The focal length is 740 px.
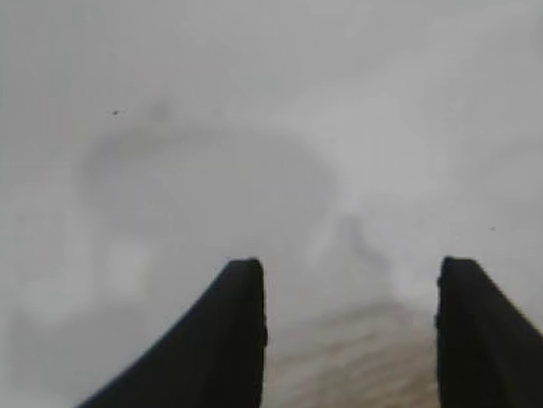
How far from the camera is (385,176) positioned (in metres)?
0.258

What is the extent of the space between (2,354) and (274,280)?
93 millimetres

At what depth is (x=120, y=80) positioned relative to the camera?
0.878 feet

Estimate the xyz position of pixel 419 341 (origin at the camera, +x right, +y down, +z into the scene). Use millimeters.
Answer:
(51, 47, 253)

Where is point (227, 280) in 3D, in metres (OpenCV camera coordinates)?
(-0.006, 0.011, 0.112)

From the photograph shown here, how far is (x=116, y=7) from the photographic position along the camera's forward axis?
272 millimetres

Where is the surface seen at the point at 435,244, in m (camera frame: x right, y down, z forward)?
(0.057, 0.014, 0.255)

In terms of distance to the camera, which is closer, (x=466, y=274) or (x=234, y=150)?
(x=466, y=274)

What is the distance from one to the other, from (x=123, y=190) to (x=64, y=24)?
0.064 m

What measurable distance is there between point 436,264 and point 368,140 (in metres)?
0.050

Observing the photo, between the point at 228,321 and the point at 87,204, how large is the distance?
17.6 centimetres

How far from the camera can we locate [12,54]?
0.894ft

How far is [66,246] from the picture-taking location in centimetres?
26.5

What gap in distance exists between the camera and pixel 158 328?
260mm

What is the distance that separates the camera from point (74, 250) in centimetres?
26.4

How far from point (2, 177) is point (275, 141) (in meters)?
0.095

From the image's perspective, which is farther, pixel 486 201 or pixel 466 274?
pixel 486 201

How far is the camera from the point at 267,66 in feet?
0.866

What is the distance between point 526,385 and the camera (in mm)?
82

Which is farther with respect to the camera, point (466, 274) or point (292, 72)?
point (292, 72)

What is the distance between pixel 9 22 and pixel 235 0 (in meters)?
0.081
